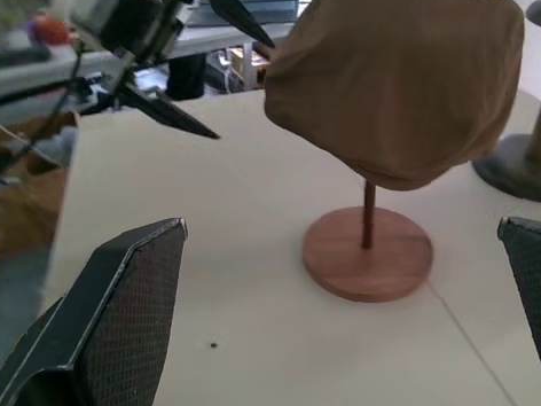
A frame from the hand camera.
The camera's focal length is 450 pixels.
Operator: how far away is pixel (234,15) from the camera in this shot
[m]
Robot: 0.351
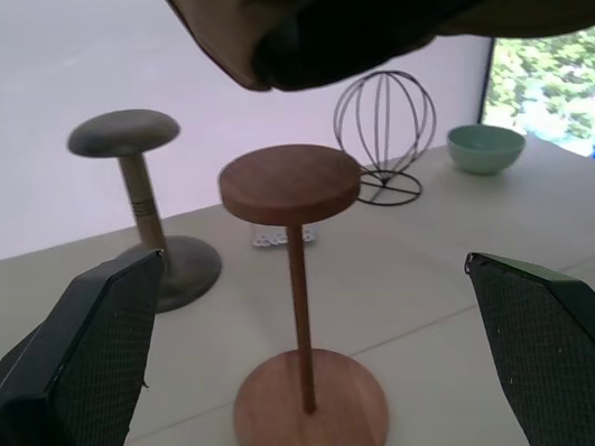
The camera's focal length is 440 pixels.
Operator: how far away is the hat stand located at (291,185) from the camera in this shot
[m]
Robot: 0.257
